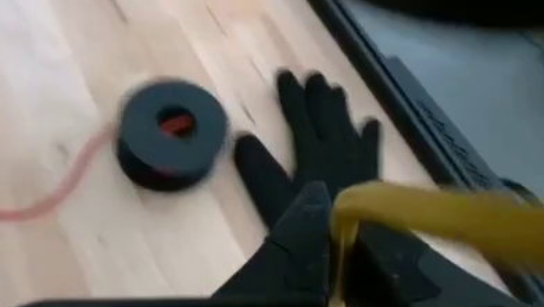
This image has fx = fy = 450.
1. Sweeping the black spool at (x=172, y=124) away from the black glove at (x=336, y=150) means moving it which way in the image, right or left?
left
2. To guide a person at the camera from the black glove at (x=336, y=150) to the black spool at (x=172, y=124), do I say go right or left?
left
